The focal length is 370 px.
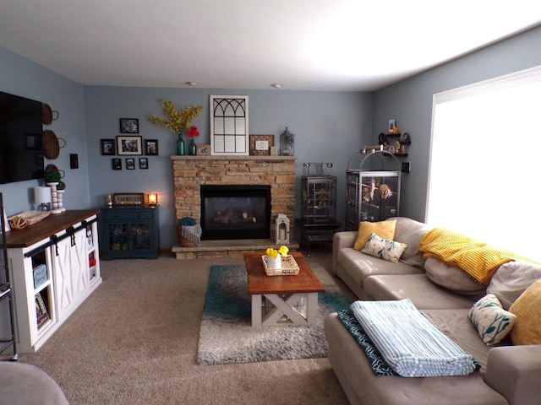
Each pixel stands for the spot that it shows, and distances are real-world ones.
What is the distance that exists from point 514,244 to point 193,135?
13.4 feet

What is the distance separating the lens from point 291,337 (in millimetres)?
3012

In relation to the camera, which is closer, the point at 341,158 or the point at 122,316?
the point at 122,316

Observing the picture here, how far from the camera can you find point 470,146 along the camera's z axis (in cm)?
355

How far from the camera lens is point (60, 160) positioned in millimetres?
4469

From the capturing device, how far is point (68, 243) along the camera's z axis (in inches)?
134

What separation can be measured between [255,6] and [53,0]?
4.07 ft

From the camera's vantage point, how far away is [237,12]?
2422 millimetres

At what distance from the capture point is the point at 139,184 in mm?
5430

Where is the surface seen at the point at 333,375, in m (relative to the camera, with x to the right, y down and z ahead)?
(0.44, 1.20, 2.55)

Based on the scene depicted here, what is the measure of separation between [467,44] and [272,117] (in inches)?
115

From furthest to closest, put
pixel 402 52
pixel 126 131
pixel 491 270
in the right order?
pixel 126 131
pixel 402 52
pixel 491 270

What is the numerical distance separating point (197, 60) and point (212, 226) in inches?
104

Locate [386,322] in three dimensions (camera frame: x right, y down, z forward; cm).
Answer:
(71, 73, 223)

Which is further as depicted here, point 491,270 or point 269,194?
point 269,194

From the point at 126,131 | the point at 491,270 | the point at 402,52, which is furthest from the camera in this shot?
the point at 126,131

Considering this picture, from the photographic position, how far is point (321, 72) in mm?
4219

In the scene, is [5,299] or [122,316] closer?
[5,299]

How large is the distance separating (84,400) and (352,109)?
195 inches

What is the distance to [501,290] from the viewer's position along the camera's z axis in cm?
250

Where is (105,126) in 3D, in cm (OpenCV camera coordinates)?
(-238, -110, 527)

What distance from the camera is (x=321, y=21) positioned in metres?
2.58

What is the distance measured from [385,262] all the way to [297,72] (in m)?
2.36
